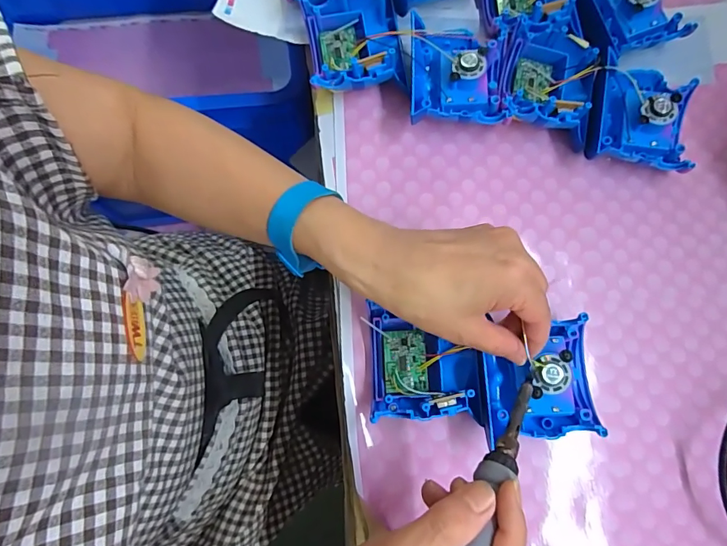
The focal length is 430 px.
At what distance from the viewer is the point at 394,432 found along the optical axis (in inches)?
12.26

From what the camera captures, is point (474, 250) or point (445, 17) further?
point (445, 17)

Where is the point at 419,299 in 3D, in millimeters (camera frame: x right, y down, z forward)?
(32, 14, 234)

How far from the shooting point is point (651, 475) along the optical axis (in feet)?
0.980

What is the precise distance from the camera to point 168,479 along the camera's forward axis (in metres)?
0.328

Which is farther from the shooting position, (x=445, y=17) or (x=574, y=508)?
(x=445, y=17)

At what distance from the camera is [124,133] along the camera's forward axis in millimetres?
268

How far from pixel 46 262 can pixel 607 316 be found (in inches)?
14.17

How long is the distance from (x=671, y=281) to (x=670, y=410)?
0.334 feet

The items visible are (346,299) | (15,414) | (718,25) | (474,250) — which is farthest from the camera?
(718,25)

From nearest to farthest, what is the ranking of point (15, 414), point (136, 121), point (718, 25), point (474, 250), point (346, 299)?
point (15, 414) → point (474, 250) → point (136, 121) → point (346, 299) → point (718, 25)

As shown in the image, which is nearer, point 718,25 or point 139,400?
point 139,400

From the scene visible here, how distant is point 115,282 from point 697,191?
437mm

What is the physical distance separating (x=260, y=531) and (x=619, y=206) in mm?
487

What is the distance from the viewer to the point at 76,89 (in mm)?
249

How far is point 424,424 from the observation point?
0.312 m

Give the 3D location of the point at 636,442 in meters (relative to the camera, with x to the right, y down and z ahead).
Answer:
(0.204, 0.125, 0.303)

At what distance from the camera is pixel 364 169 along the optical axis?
35.4 cm

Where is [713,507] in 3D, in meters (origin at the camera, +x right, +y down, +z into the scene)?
(0.254, 0.170, 0.293)

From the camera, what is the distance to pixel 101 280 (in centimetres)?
22.1

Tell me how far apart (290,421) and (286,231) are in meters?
0.256

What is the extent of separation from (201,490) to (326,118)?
34.0 cm

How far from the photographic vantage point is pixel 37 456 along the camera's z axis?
182 millimetres
